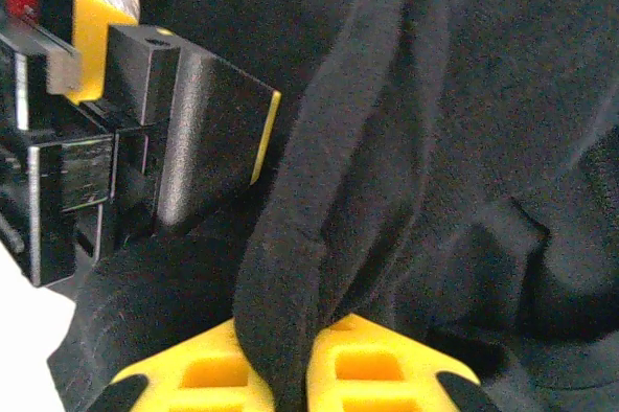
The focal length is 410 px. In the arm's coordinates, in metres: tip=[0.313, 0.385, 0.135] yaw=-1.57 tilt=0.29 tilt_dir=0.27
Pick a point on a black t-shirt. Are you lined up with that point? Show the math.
Black t-shirt: pixel (473, 132)
Spot straight below the gripper: (305, 213)
Offset right in the image ≈ 0.041 m
Offset up in the image ≈ 0.043 m
Image right, in the arm's axes = (cos(yaw), sin(yaw)) = (cos(-1.57), sin(-1.57)) = (0.001, -1.000)
Image up, in the arm's axes = (-sin(yaw), cos(yaw)) = (1.000, 0.001)
Move = offset right * image right + offset up * image up = 0.041 * (0.001, -1.000) + 0.043 * (1.000, 0.001) = (0.043, -0.041) m
New position = tip + move = (0.313, 0.385) + (0.043, -0.041) = (0.356, 0.344) m
Length of the move = sqrt(0.043^2 + (-0.041)^2) = 0.059 m
Lined up (within 0.02 m)? 0.059 >= 0.02, so no
